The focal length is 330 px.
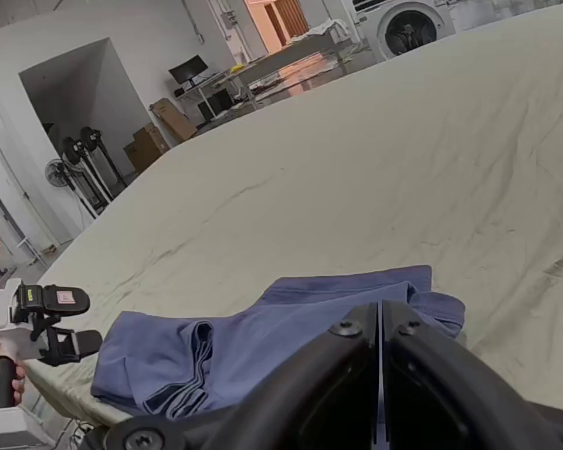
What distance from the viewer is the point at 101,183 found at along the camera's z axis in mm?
4299

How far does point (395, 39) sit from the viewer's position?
1.88m

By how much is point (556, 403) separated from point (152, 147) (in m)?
6.22

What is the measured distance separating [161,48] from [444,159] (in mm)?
6902

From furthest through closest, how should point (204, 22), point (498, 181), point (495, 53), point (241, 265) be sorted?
1. point (204, 22)
2. point (495, 53)
3. point (241, 265)
4. point (498, 181)

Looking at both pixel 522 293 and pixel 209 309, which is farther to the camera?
pixel 209 309

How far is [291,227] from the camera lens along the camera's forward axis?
0.46 m

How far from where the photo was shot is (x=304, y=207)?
48.2 cm

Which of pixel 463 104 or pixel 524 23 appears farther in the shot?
pixel 524 23

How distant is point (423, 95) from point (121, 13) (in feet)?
21.71

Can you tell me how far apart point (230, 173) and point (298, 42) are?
1.59 metres

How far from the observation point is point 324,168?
545mm

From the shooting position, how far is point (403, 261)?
0.30 meters

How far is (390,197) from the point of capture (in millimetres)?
388

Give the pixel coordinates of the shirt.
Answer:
(246, 341)

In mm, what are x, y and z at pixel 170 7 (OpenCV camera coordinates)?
(-2690, -4356, 5989)

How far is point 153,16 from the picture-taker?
5659 mm

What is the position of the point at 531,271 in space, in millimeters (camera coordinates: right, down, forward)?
(187, 45, 207)
